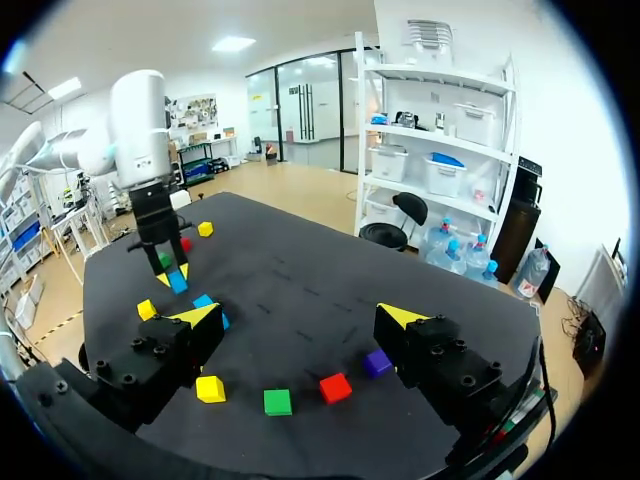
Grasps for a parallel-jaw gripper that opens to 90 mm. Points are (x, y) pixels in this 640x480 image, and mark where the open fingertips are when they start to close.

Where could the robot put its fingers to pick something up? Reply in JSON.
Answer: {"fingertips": [[314, 399], [352, 383]]}

